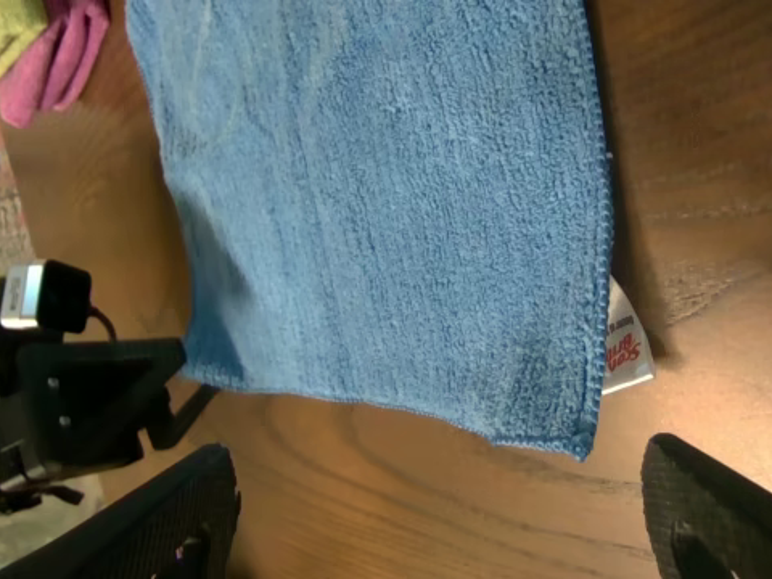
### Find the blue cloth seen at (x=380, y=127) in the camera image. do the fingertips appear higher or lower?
In the camera image, the fingertips appear lower than the blue cloth seen at (x=380, y=127).

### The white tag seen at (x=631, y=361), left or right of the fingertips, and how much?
Roughly 5.6 centimeters to the right.

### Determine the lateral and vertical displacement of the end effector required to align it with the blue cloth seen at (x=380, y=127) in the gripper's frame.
Roughly 1.9 centimeters to the left and 4.4 centimeters up.

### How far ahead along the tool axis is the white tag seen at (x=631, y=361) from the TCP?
Around 5.2 centimeters to go.

